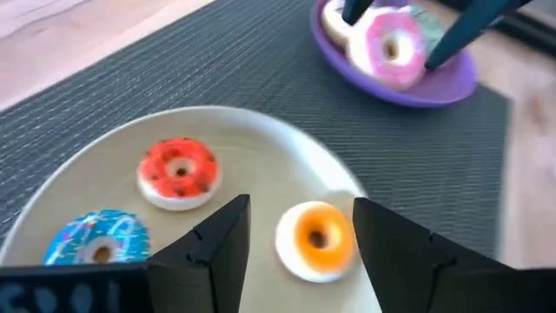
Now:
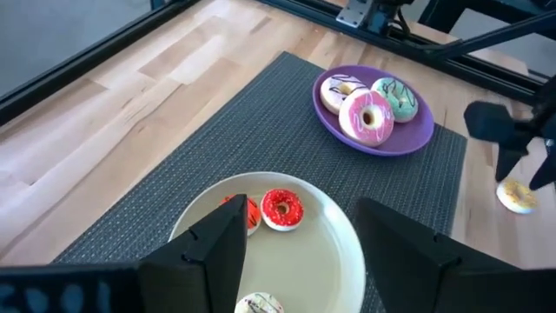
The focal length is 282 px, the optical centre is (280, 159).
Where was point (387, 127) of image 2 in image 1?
[417, 64]
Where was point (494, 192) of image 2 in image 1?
[550, 170]
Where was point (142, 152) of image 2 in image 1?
[31, 61]
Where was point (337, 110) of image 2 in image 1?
[345, 40]
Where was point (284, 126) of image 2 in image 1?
[269, 55]
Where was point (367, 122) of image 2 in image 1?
[390, 55]
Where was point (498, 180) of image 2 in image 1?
out of view
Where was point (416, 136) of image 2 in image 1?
[454, 85]
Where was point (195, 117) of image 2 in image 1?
[135, 26]
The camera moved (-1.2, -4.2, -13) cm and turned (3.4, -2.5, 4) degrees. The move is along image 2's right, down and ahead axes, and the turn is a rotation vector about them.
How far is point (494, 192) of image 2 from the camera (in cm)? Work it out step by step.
Match in image 1: (550, 170)
Lens distortion: small
With the camera's turn undone = (550, 170) rotated by (-3.4, 2.5, -4) degrees = (576, 167)
Shift in x = 576 − 494 = 82 px
Pixels from centre = 576 − 280 = 296 px
Depth = (focal length × move right − pixels from centre × move ahead) / shift = (282 × (-1.2) − 296 × (-13)) / 82 = (-338.4 − (-3848)) / 82 = 3509.6 / 82 = 42.8 cm
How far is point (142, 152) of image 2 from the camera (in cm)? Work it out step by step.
Match in image 1: (31, 61)
Lens distortion: small
With the camera's turn undone = (31, 61) rotated by (-3.4, 2.5, -4) degrees = (51, 99)
Shift in x = 51 − 142 = -91 px
Pixels from centre = 51 − 280 = -229 px
Depth = (focal length × move right − pixels from centre × move ahead) / shift = (282 × (-1.2) − (-229) × (-13)) / (-91) = (-338.4 − 2977) / (-91) = -3315.4 / (-91) = 36.4 cm
